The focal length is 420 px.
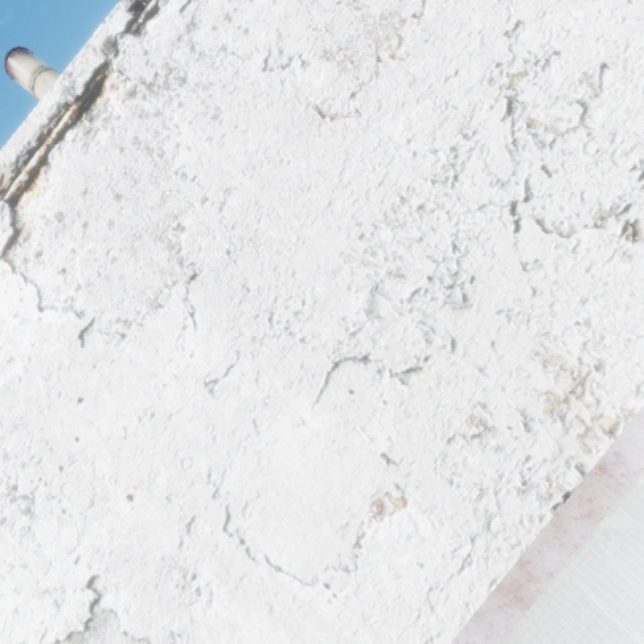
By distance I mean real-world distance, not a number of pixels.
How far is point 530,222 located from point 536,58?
2.23ft

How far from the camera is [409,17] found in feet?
6.01

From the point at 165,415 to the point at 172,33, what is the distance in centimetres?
171

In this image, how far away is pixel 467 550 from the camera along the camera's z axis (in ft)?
5.22

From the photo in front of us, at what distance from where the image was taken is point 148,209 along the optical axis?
183 cm

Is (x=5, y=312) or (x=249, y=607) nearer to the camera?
(x=249, y=607)

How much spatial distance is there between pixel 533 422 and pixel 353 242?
38.4 inches

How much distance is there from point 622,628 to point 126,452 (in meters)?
9.01

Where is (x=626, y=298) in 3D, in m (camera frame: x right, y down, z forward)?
(1.14, -0.09, 1.65)

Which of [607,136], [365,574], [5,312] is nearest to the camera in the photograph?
[365,574]

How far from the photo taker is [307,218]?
1.77m

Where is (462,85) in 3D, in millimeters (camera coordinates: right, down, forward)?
(570, -970, 1784)

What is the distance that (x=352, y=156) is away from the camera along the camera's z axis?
5.86 feet

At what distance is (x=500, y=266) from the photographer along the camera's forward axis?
1694 millimetres

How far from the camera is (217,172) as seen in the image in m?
1.82

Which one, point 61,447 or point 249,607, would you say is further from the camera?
point 61,447

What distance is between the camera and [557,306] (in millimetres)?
1663

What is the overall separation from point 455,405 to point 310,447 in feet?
1.93

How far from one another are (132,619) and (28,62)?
3213cm

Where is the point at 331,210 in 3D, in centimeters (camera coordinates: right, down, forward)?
(3, -46, 177)

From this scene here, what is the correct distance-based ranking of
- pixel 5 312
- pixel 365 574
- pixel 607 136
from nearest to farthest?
pixel 365 574
pixel 607 136
pixel 5 312

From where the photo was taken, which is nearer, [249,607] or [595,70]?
[249,607]

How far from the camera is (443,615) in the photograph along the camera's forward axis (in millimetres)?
1574
